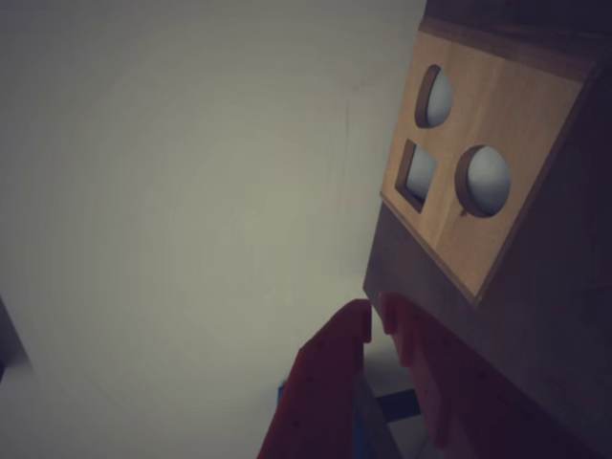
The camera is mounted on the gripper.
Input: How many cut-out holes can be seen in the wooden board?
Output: There are three holes in the wooden board.
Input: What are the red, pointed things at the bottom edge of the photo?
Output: They are the fingers of the gripper.
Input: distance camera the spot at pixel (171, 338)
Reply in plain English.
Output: It's 115.8 cm away.
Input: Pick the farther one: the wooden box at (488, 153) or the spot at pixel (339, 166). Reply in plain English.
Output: My answer is the spot at pixel (339, 166).
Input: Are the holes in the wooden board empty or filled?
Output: Empty
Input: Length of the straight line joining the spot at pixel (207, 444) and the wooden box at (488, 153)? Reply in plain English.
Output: It's about 67.6 cm.
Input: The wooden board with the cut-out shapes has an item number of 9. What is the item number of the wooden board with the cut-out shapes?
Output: Item number 9
